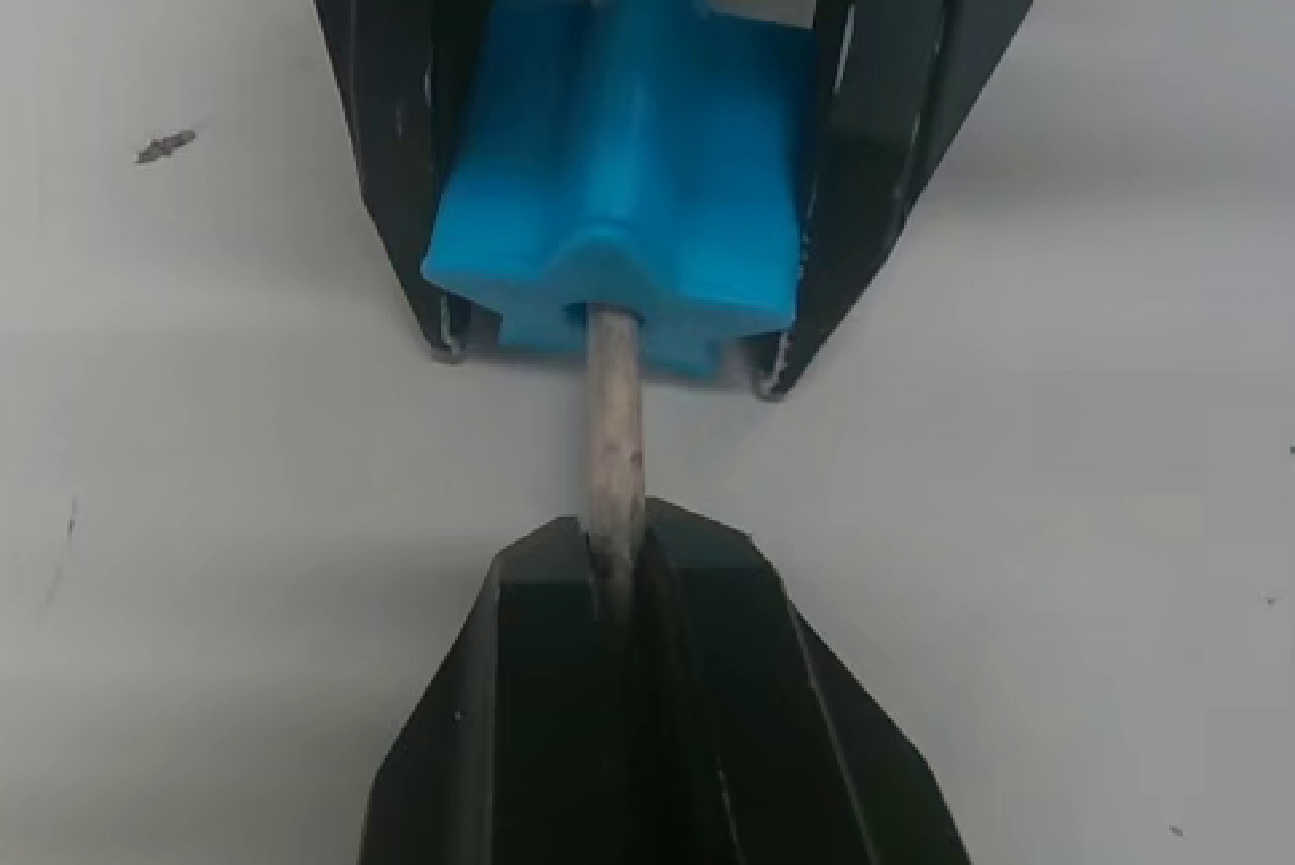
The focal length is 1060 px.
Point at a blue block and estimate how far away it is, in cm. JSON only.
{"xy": [632, 148], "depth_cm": 8.8}
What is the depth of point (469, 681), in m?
0.072
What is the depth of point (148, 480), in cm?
11.4
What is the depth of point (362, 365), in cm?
11.5
